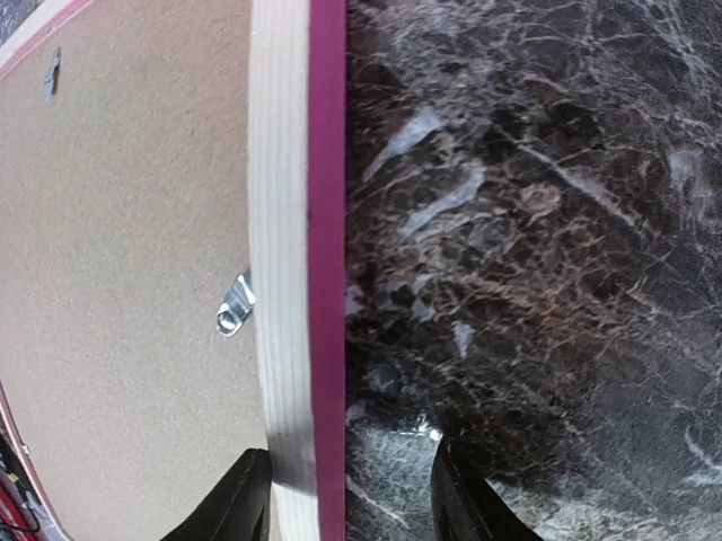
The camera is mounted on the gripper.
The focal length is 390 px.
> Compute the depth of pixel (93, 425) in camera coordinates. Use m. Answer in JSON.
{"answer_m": 0.165}
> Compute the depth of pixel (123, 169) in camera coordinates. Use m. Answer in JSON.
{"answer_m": 0.121}
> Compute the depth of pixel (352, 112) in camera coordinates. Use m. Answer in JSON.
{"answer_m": 0.087}
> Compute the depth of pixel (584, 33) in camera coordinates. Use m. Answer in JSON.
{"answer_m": 0.063}
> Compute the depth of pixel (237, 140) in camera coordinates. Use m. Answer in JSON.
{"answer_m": 0.100}
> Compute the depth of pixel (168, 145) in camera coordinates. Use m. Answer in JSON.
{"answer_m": 0.110}
